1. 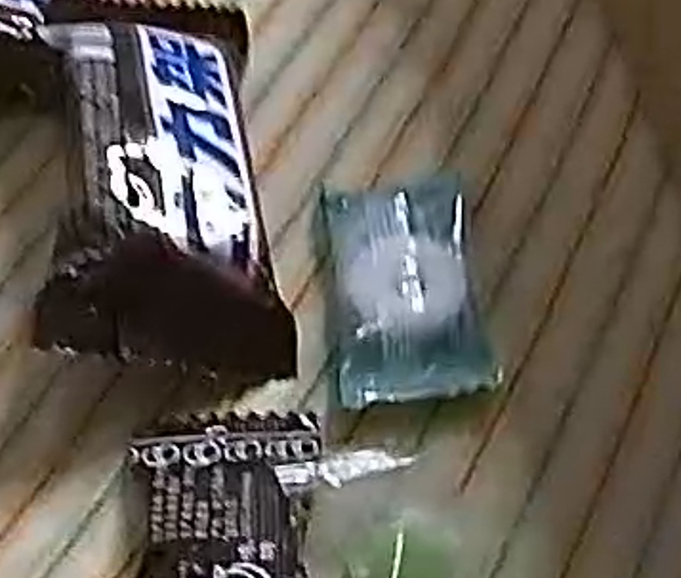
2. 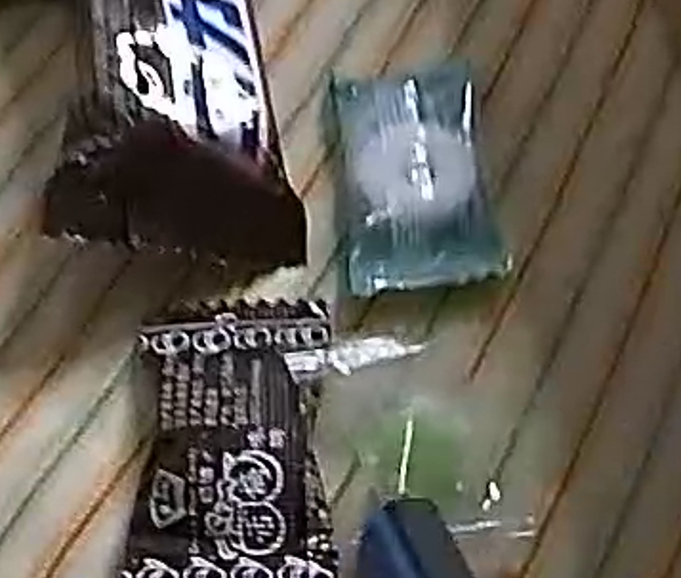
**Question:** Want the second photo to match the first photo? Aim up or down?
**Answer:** Up

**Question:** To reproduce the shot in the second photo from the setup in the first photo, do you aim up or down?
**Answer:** Down

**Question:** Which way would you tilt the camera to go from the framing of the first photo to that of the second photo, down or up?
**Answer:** Down

